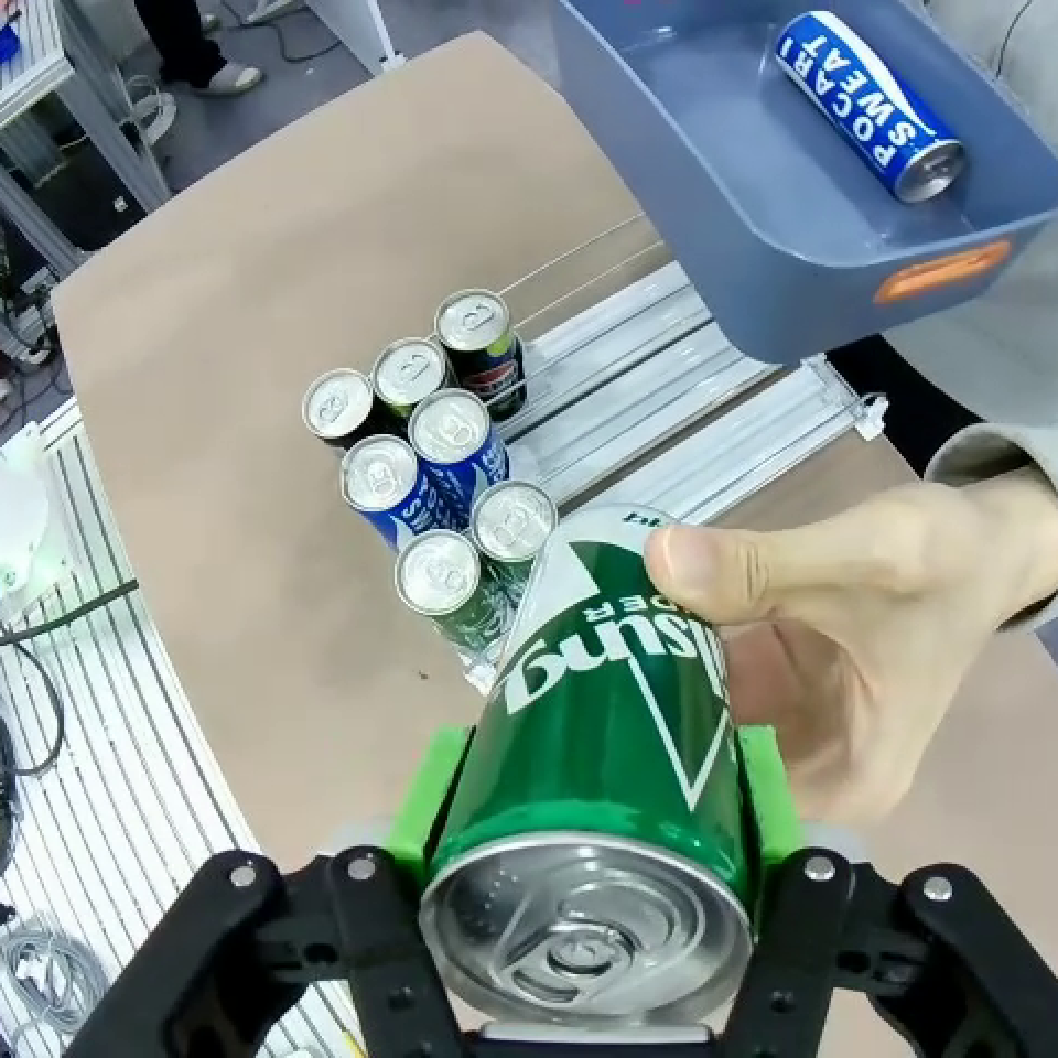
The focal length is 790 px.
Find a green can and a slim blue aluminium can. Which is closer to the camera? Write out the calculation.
Green can: pixel (585, 893), depth: about 9.6 cm
Slim blue aluminium can: pixel (391, 490), depth: about 47.3 cm
Depths: 9.6 < 47.3
Closer to the camera: green can
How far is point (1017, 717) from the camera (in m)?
0.536
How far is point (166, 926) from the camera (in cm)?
8.6
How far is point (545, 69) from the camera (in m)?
1.906
